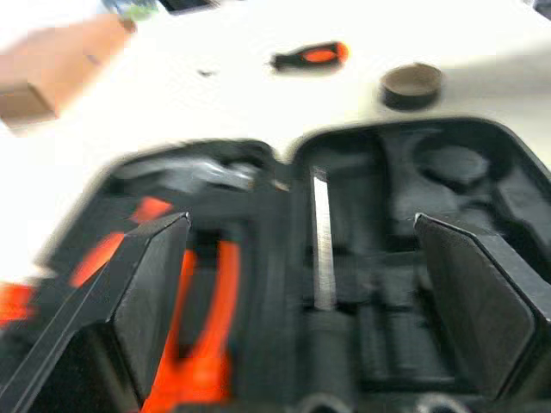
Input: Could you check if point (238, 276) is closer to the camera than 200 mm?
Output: Yes.
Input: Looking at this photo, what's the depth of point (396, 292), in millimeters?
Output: Somewhere near 154 mm.
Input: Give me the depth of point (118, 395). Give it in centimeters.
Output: Looks like 6 cm.
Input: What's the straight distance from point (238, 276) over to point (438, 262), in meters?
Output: Just about 0.11 m.
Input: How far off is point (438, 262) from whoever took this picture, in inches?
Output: Around 3 in.
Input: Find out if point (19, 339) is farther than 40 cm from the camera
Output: No.
